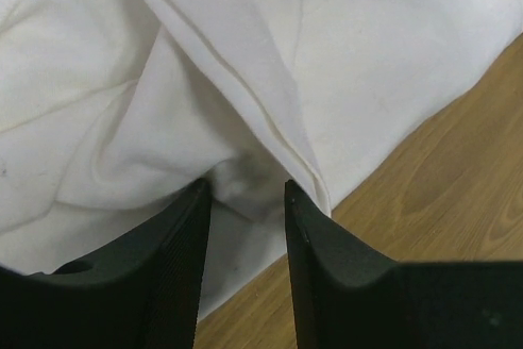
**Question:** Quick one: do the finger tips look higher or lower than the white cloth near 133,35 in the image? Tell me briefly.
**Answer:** In the image, the finger tips appear lower than the white cloth near 133,35.

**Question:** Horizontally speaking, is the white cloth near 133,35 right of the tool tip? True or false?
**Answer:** False.

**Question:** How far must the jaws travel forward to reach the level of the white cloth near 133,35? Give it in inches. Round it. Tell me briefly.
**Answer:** Estimated 1 inch.

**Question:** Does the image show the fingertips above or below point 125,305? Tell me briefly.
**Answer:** In the image, the fingertips are above point 125,305.

